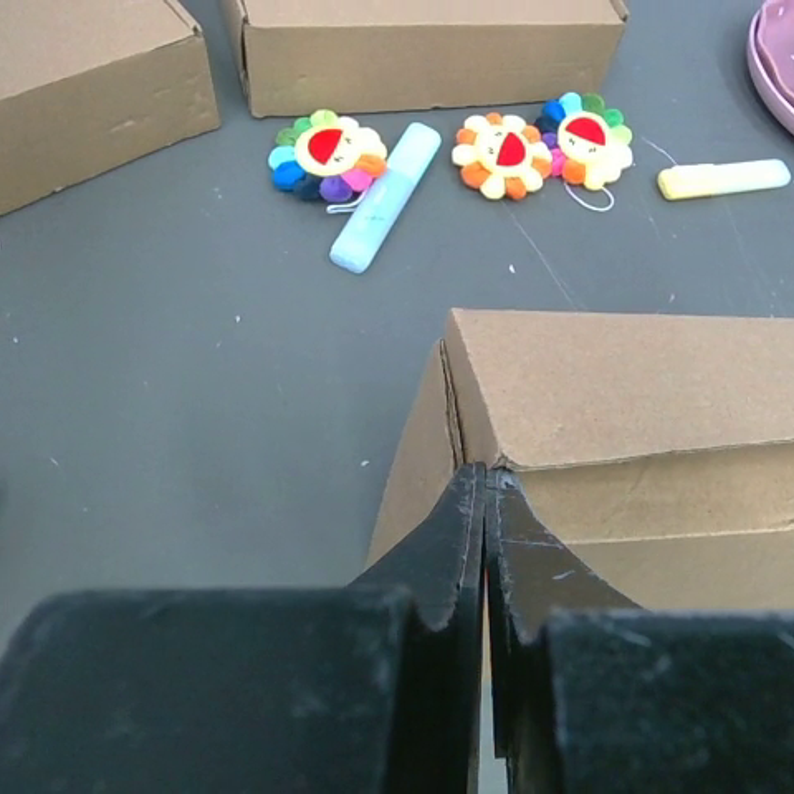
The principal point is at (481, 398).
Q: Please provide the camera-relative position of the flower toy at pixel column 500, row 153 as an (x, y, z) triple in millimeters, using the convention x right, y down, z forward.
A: (12, -162, 425)
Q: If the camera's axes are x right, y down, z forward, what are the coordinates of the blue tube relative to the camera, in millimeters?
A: (-69, -97, 379)
